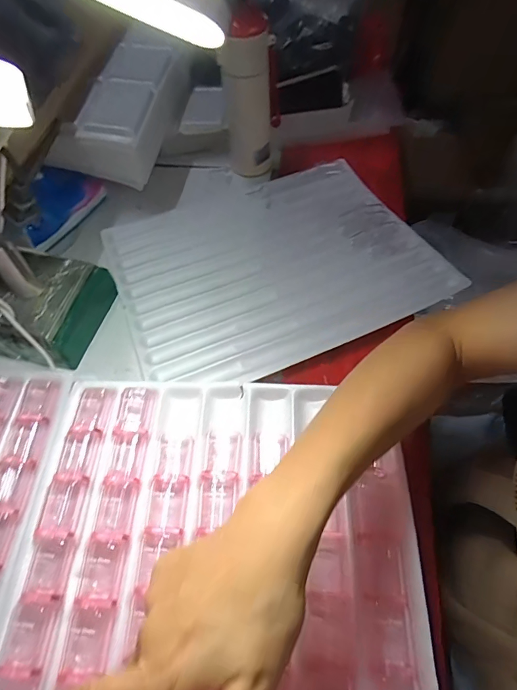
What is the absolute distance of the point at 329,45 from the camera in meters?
0.653

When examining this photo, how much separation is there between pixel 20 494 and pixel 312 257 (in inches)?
16.53

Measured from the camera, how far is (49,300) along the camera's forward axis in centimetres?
45.8

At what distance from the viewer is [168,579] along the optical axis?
0.212 metres

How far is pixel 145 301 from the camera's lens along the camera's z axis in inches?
20.27

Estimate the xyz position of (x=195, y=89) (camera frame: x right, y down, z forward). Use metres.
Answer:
(-0.108, -0.439, 0.695)

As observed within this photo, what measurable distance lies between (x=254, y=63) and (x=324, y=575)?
58.3 centimetres

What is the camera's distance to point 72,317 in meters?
0.467

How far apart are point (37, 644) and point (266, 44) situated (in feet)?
2.153

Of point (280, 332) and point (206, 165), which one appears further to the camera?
point (206, 165)

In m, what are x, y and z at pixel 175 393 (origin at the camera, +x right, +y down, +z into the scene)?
(-0.081, 0.047, 0.392)

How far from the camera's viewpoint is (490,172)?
126.6cm

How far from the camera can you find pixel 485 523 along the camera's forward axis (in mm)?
343

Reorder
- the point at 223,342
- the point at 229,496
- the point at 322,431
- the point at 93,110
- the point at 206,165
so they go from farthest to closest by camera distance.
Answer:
the point at 206,165, the point at 93,110, the point at 223,342, the point at 229,496, the point at 322,431

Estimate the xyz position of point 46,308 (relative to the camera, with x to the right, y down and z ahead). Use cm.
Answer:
(-23.7, -4.1, 45.2)

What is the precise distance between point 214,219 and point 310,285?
0.594 feet

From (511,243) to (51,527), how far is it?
3.505 feet

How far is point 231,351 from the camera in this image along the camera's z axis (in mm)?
465

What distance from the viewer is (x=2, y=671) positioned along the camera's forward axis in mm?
273

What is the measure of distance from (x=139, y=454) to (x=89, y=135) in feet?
1.392

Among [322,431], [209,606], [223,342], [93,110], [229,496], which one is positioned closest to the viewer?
[209,606]

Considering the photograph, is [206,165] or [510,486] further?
[206,165]

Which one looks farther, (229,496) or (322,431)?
(229,496)
